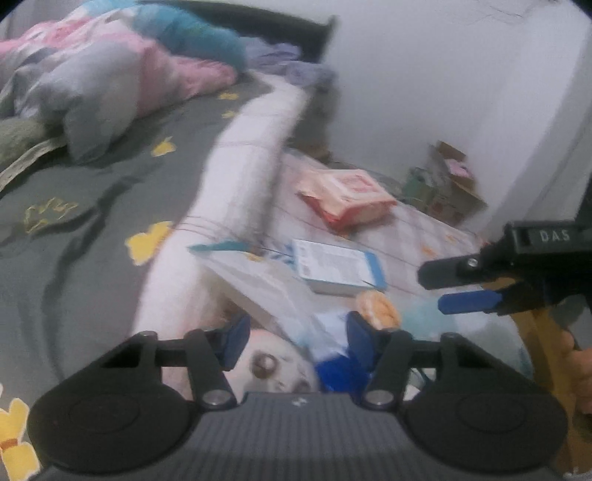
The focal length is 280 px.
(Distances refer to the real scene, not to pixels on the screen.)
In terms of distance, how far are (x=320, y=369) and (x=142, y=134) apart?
0.50m

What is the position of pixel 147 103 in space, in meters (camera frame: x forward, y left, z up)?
(0.476, 0.330, 0.324)

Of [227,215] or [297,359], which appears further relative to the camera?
[227,215]

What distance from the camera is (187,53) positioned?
756mm

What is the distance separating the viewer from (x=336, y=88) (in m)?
1.66

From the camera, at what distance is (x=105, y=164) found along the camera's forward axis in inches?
13.24

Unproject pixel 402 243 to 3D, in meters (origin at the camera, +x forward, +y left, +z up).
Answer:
(0.520, -0.203, 0.016)

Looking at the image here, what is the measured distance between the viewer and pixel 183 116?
0.54 metres

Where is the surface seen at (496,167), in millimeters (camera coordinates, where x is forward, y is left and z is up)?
(1413, -1298, 551)

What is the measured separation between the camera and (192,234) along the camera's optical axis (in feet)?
0.88

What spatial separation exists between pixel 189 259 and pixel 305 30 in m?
1.85

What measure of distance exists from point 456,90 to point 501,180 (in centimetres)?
71.8

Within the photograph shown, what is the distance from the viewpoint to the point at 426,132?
1.73 meters

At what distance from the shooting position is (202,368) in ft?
0.24

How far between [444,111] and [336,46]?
0.89 m

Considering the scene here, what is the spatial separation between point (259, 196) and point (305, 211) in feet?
0.45

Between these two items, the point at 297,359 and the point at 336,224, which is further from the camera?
the point at 336,224

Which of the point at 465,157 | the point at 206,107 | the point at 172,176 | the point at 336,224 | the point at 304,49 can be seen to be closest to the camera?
the point at 172,176

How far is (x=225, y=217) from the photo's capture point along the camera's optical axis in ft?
0.97

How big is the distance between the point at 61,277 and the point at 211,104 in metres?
0.63

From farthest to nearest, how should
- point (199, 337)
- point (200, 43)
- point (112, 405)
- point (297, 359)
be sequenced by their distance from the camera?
point (200, 43)
point (297, 359)
point (199, 337)
point (112, 405)

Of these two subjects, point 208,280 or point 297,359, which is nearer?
point 297,359

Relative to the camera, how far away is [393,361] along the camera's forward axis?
0.255 ft
